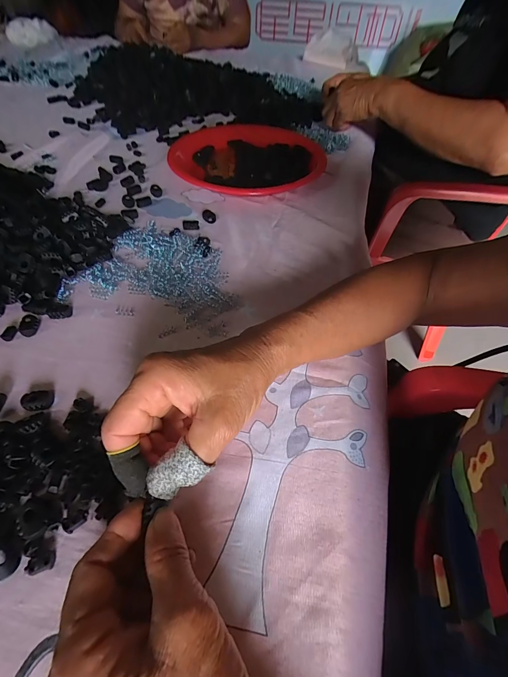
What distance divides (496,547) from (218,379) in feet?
0.603

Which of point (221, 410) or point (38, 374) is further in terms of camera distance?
point (38, 374)

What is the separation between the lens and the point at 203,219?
0.448 metres

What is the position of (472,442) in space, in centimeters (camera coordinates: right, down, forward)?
(15.4, 7.3, 22.5)

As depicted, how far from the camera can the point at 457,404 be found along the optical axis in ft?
1.069

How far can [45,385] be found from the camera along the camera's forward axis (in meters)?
0.283

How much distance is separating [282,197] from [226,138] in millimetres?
223

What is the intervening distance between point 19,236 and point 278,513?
15.37 inches

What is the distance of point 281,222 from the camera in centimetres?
45.6

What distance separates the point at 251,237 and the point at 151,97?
19.54 inches

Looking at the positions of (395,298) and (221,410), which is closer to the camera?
(221,410)

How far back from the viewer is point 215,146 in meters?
0.590

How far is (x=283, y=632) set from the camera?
0.615 feet

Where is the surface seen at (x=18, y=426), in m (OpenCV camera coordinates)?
(-0.186, 0.069, 0.252)

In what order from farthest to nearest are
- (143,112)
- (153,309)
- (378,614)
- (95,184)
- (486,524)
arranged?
(143,112) → (95,184) → (153,309) → (378,614) → (486,524)

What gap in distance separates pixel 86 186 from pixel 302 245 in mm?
342

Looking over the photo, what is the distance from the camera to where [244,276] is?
15.14 inches

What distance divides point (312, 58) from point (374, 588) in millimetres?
1277

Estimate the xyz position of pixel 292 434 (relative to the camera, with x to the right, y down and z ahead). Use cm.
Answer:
(3.1, 7.9, 26.1)

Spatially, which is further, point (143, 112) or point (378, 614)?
point (143, 112)

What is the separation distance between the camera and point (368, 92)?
1.860ft

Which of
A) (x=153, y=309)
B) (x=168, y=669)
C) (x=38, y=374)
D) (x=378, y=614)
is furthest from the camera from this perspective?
(x=153, y=309)

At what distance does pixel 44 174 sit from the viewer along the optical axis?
51.2 centimetres
